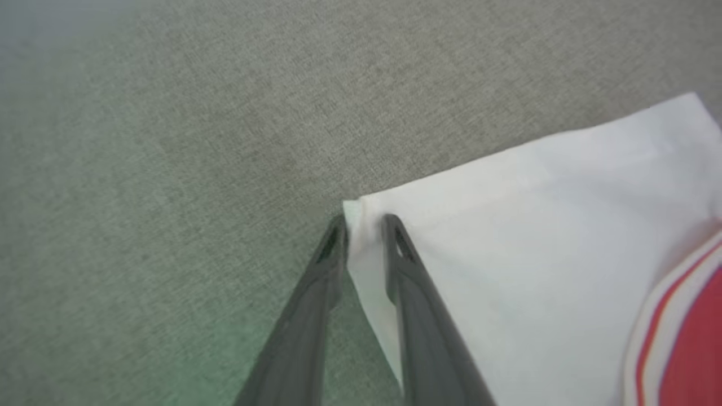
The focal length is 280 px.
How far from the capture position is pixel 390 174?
0.10m

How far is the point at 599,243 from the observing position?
10.0cm

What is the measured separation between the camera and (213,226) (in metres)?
0.09

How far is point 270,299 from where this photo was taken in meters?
0.09

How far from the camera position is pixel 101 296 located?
0.09 metres

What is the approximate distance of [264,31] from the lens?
107 millimetres

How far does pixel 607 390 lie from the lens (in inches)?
3.58

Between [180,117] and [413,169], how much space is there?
0.09 metres

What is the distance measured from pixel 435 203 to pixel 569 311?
0.06 metres

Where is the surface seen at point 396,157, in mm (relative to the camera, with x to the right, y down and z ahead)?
(14, -14, 103)

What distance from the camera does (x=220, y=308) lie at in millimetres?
91

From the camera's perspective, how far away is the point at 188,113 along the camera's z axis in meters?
0.10

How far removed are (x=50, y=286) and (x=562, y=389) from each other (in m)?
0.18

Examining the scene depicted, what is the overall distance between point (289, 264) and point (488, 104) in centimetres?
9.7

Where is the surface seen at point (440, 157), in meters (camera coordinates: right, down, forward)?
(0.031, -0.014, 0.104)

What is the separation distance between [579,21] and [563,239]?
10.1cm

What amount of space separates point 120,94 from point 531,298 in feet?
0.54

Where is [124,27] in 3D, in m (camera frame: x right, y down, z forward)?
(-0.091, -0.065, 0.103)
